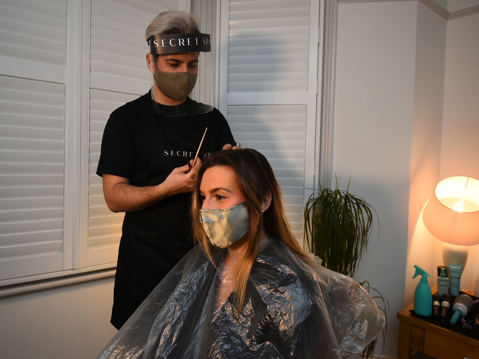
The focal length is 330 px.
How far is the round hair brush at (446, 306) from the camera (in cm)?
193.4
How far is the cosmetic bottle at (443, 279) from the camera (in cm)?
202.0
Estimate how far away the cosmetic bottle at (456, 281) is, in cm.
202.3
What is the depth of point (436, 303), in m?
1.955
